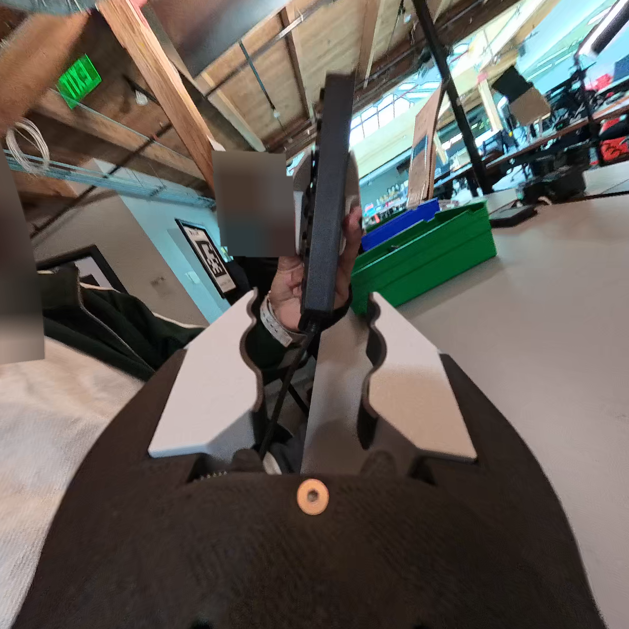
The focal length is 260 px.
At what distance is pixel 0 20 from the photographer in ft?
5.57

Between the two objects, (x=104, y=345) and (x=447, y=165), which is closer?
(x=104, y=345)

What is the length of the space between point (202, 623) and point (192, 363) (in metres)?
0.06

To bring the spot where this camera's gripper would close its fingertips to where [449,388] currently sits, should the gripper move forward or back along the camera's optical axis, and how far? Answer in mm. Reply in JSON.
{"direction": "back", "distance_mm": 75}

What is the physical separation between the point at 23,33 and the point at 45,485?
2.96 metres

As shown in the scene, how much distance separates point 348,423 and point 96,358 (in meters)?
0.31

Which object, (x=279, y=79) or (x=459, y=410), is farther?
(x=279, y=79)

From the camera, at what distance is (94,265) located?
74.8cm

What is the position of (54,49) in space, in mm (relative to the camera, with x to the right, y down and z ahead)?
(-1757, -1790, 1781)

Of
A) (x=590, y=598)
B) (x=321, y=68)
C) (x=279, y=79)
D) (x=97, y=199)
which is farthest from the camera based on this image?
(x=321, y=68)

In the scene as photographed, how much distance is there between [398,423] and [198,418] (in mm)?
51

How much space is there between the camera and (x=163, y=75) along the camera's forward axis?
5.715 ft

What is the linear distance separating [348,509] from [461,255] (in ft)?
1.73

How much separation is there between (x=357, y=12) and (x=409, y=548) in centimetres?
582.4

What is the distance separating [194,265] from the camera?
15.245ft

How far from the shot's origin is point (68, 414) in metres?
0.25

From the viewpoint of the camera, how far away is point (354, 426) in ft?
0.92

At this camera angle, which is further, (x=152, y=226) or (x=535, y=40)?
(x=535, y=40)

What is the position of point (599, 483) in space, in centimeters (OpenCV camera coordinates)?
(15.3, 9.1, 14.2)

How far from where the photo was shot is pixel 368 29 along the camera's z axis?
13.442 ft

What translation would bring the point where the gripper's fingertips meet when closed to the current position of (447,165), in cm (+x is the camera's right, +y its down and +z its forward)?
(247.3, -277.0, 477.2)

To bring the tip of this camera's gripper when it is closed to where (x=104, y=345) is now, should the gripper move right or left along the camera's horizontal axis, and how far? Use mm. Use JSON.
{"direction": "left", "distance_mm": 259}

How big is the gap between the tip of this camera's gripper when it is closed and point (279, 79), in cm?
557.9

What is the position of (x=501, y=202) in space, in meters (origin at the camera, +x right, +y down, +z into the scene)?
(0.589, -0.353, 0.830)

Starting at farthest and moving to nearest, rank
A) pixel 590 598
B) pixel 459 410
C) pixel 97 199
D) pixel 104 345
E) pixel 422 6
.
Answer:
pixel 97 199 → pixel 422 6 → pixel 104 345 → pixel 459 410 → pixel 590 598

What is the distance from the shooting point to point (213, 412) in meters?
0.07

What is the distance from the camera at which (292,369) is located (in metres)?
0.22
